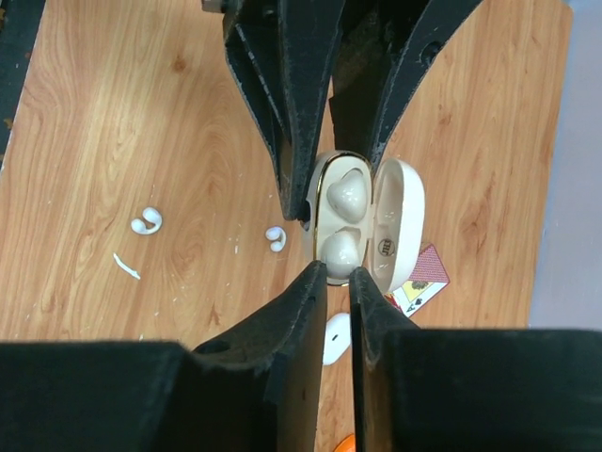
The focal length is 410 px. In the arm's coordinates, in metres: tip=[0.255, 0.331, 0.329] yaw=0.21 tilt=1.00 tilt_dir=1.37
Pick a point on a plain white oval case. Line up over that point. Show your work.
Plain white oval case: pixel (372, 239)
Going straight down, the gripper lands at: (331, 271)
Gap right in the image: about 0.020 m
Gap up in the image: about 0.011 m
Image right, in the arm's axes = (cos(yaw), sin(yaw)) = (cos(0.21), sin(0.21)) = (0.978, 0.208)
Image up, in the arm's axes = (-sin(yaw), cos(yaw)) = (-0.208, 0.978)
Move = gap right * image right + gap up * image up = 0.020 * (0.978, 0.208) + 0.011 * (-0.208, 0.978) = (0.017, 0.015) m
Target = tip + move = (0.255, 0.331) + (0.017, 0.015) = (0.272, 0.346) m
Length of the move = sqrt(0.017^2 + 0.015^2) = 0.023 m
Already lined up (within 0.02 m)? 0.023 >= 0.02, so no
